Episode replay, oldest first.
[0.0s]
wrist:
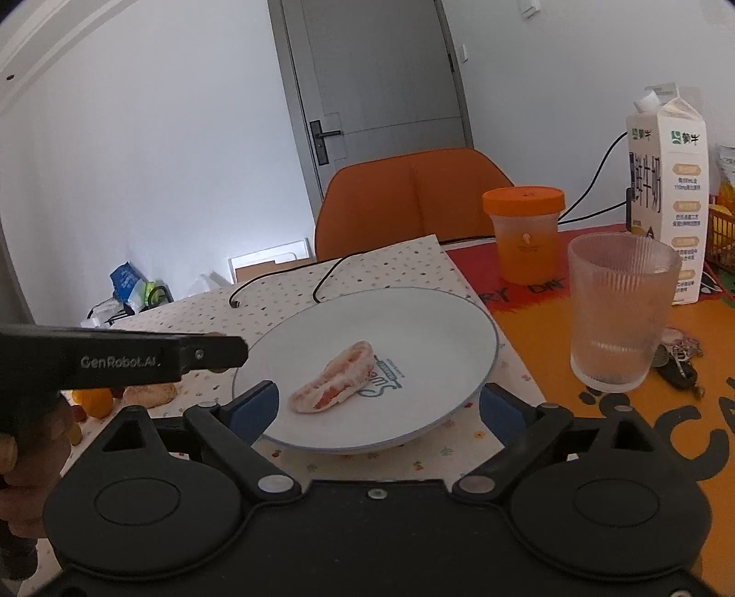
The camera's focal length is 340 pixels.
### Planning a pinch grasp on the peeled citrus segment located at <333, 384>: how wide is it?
29 mm

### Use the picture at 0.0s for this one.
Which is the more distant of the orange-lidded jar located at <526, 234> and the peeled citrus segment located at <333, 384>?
the orange-lidded jar

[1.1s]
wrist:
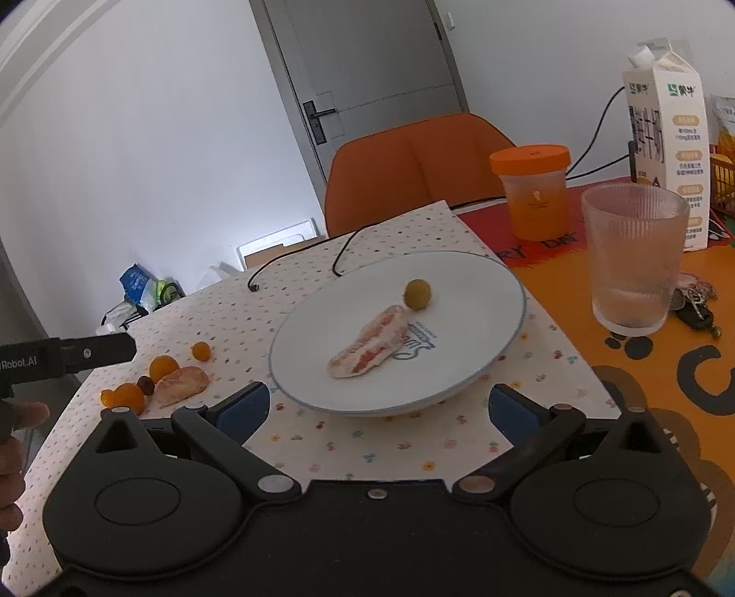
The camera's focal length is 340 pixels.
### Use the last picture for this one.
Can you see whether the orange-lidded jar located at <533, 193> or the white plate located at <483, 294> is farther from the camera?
the orange-lidded jar

